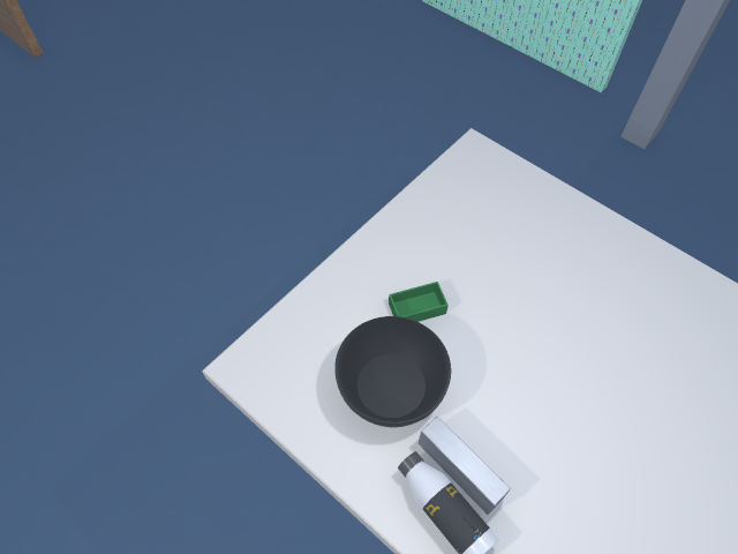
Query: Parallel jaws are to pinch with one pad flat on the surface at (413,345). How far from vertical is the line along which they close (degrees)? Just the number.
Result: 55
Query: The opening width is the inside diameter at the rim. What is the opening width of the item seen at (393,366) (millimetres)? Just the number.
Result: 141
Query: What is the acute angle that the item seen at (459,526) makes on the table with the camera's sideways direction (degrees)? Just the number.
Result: 51
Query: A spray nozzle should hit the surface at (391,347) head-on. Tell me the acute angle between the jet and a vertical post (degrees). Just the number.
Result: 47
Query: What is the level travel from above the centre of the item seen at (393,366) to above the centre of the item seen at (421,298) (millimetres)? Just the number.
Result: 124
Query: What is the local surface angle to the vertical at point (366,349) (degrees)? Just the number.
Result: 37
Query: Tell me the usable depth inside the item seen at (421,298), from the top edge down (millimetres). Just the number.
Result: 23
